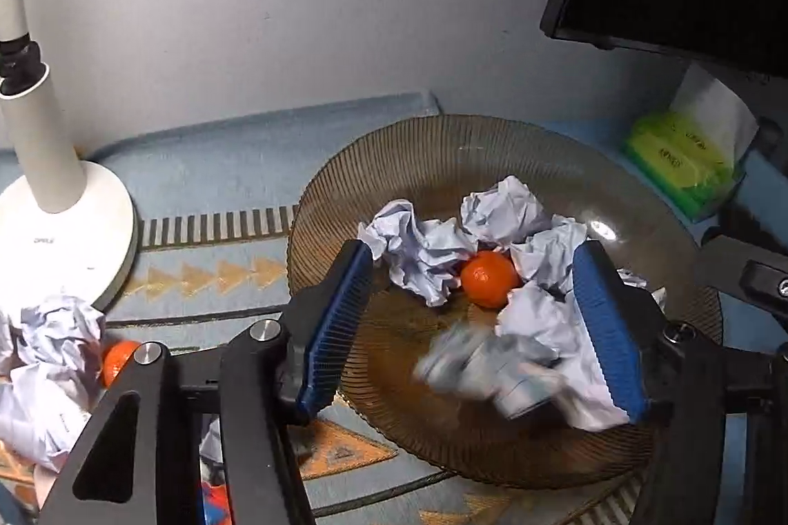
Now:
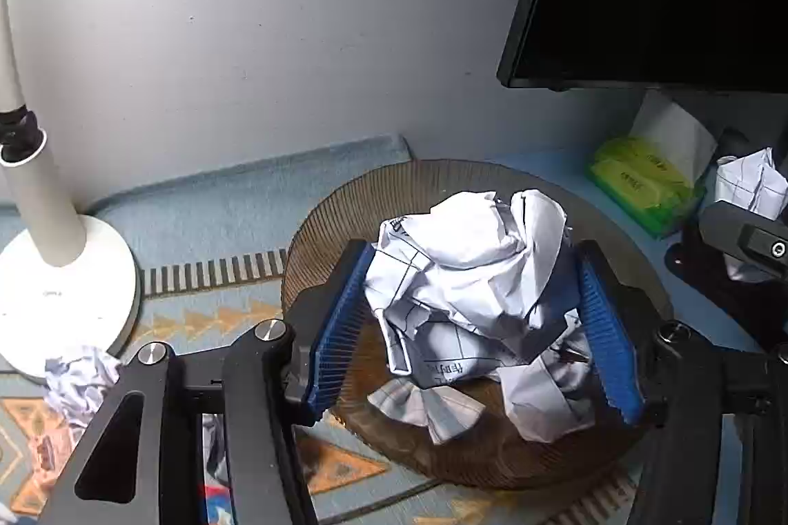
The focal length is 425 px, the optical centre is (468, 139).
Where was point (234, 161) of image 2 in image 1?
[249, 110]
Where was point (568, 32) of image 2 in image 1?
out of view
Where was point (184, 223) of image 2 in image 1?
[192, 173]
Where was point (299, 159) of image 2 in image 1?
[319, 111]
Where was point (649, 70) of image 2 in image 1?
[695, 37]
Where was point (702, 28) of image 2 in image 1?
[749, 1]
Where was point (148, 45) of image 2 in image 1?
out of view
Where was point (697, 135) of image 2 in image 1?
[739, 114]
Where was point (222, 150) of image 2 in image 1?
[237, 98]
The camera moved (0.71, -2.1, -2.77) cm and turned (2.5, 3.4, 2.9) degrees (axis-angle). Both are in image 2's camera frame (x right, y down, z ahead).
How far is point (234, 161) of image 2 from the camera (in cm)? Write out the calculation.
Match in image 1: (249, 110)
Lens distortion: too large to triangulate
Depth by eye ~ 34.6 cm
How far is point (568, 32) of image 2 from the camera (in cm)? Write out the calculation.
Match in image 1: out of view, so can't triangulate
Depth by eye ~ 31.5 cm
